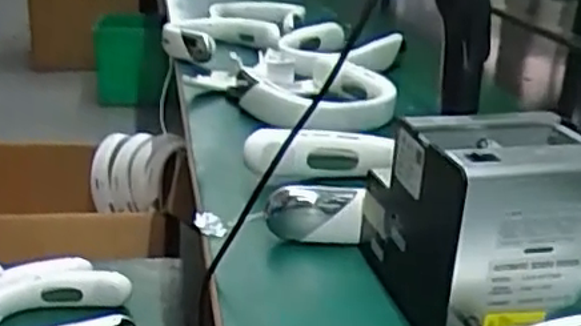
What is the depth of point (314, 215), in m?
0.705
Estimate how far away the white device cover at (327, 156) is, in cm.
85.1
